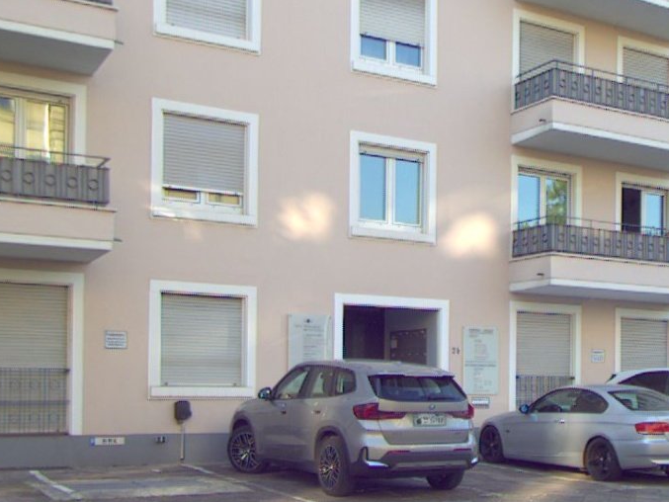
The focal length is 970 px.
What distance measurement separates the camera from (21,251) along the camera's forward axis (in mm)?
14244

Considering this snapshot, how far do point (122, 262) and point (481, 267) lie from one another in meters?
6.65

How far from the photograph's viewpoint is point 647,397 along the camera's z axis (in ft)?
46.0

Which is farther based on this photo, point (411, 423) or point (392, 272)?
point (392, 272)

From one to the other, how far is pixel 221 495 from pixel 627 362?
939 cm

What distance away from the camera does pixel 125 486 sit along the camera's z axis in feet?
36.5

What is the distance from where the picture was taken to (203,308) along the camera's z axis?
15.5 meters

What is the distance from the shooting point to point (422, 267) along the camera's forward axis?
1736 cm

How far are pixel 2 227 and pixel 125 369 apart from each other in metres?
2.87

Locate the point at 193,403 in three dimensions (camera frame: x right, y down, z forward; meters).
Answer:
(-2.18, 2.29, 15.16)

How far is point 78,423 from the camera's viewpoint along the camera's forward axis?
1431 cm

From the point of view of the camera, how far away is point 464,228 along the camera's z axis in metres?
17.9

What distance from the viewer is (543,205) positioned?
21.3 m

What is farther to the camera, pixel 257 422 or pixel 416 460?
pixel 257 422

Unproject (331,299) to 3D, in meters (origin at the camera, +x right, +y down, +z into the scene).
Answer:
(-0.03, 0.81, 16.46)

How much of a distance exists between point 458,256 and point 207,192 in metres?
4.82

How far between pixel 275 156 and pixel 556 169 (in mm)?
6084

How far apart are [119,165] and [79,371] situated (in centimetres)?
300

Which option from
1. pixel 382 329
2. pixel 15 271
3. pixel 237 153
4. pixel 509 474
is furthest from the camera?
pixel 382 329

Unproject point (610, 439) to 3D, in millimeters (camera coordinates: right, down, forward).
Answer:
(3953, 2578, 13541)

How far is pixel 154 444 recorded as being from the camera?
582 inches

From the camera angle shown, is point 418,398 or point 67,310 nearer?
point 418,398

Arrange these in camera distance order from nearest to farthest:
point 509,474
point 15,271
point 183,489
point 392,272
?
point 183,489
point 509,474
point 15,271
point 392,272
